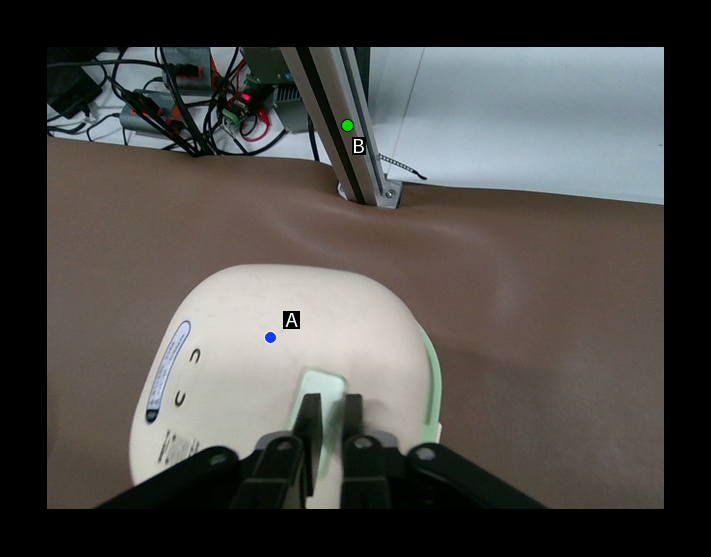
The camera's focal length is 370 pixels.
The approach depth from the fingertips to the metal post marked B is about 7.5 inches.
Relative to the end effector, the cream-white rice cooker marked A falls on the left.
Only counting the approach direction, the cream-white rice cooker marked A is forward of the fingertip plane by 1.4 inches.
